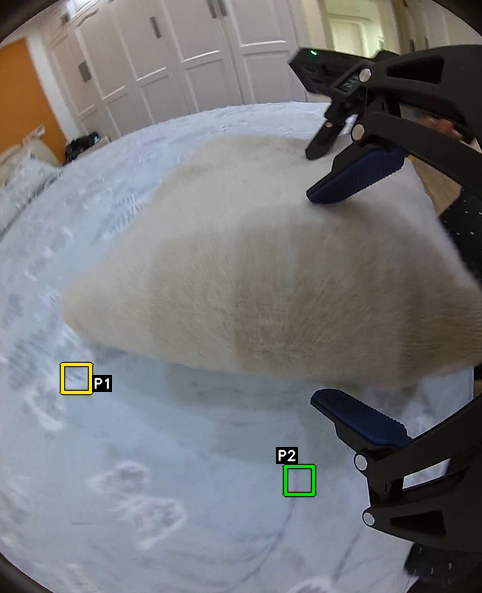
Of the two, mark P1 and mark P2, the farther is mark P1.
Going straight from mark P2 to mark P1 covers 18.1 cm.
